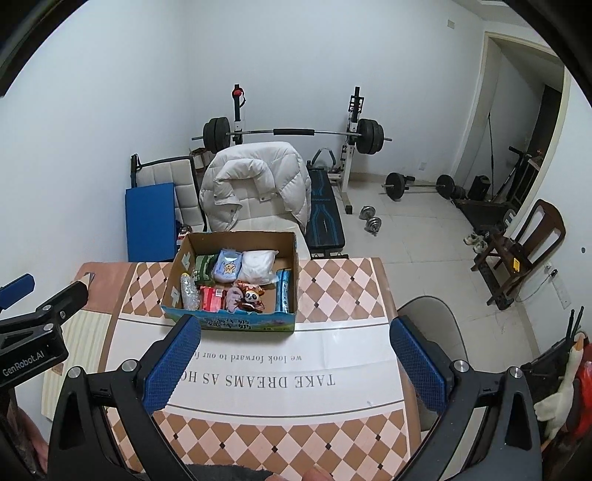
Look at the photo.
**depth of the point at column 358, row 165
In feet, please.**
7.6 ft from the camera.

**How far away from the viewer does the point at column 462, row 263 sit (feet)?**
It's 5.6 ft away.

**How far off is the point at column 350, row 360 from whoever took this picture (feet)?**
Looks like 1.7 ft.

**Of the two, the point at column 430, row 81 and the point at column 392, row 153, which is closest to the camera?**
The point at column 430, row 81 is closer.

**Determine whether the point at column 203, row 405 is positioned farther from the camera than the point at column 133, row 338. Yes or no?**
No.

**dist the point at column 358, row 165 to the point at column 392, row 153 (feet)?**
Close to 1.4 ft.

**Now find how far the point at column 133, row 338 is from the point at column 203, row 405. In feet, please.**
I get 1.0 ft.

